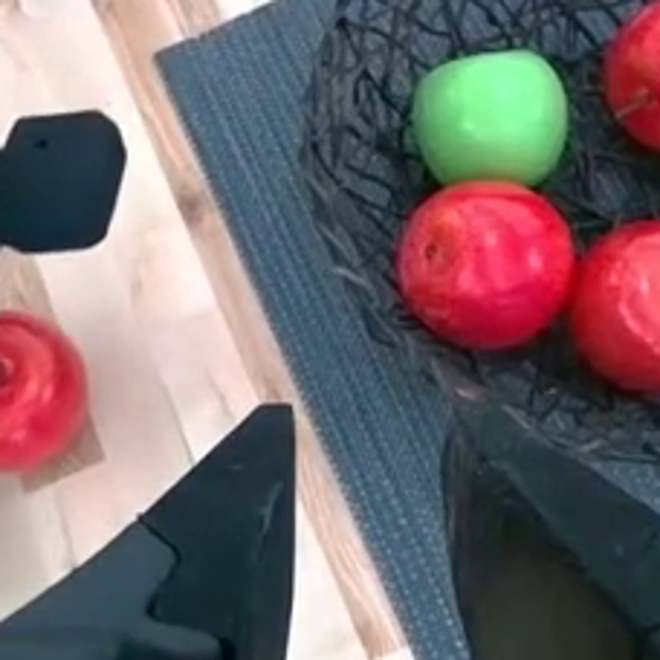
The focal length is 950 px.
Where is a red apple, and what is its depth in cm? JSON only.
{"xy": [484, 247], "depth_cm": 43.0}
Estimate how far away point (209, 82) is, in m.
0.58
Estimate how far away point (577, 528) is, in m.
0.07
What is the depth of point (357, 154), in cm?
52.7
